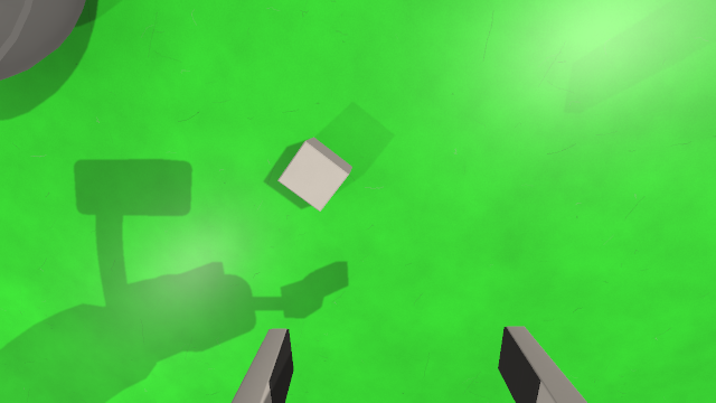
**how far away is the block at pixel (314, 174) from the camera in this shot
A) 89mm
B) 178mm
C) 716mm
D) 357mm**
B)

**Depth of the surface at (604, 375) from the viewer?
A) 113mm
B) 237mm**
B)

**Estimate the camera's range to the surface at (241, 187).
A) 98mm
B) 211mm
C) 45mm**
B)

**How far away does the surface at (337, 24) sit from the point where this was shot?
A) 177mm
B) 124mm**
A)

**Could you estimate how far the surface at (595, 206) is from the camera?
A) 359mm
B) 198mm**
B)

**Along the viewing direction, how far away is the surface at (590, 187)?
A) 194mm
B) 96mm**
A)

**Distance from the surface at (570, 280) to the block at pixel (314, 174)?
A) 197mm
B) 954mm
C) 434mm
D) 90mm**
A)

